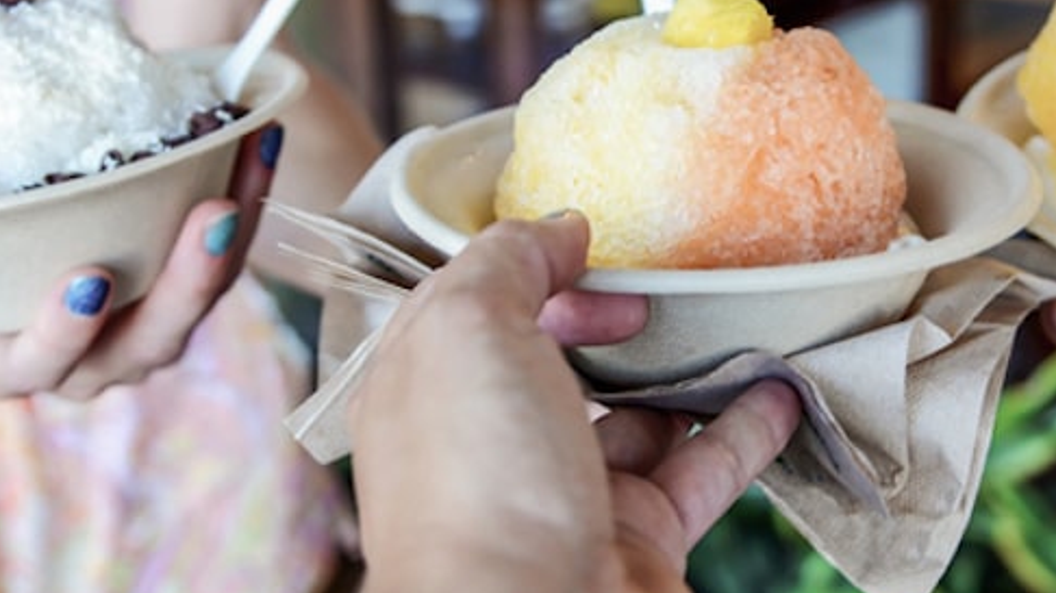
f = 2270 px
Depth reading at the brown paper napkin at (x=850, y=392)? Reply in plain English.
Estimated at 53 cm.

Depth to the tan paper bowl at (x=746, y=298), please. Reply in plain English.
About 51 cm from the camera.

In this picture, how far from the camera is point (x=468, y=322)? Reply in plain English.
Roughly 47 cm.

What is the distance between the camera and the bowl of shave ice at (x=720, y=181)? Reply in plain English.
Around 53 cm.

